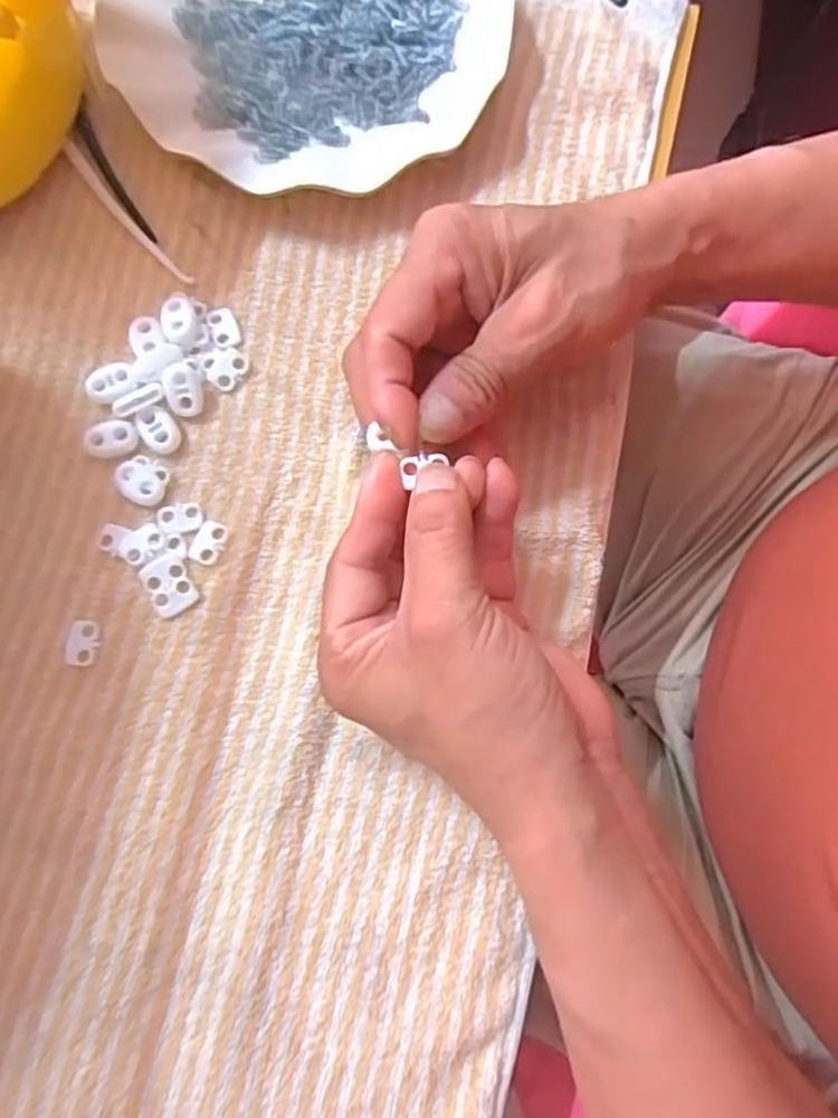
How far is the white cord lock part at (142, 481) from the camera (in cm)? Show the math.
Edge pixels: (114, 478), (170, 478)
Actual size ≈ 2.4 cm
Apparent size = 170 - 114 = 56 px
Focal length ≈ 730 px
Depth = focal length × actual size / apparent size = 730 × 2.4 / 56 = 31.3 cm
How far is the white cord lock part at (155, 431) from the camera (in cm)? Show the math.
Edge pixels: (146, 409), (172, 454)
Actual size ≈ 2.2 cm
Apparent size = √((172 - 146)² + (454 - 409)²) = 52 px
Depth = focal length × actual size / apparent size = 730 × 2.2 / 52 = 30.9 cm
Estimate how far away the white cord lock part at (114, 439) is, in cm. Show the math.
Edge pixels: (83, 439), (139, 439)
Actual size ≈ 2.4 cm
Apparent size = 139 - 83 = 56 px
Depth = focal length × actual size / apparent size = 730 × 2.4 / 56 = 31.3 cm
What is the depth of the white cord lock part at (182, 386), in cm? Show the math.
Edge pixels: (184, 360), (184, 418)
Actual size ≈ 2.5 cm
Apparent size = 418 - 360 = 58 px
Depth = focal length × actual size / apparent size = 730 × 2.5 / 58 = 31.5 cm
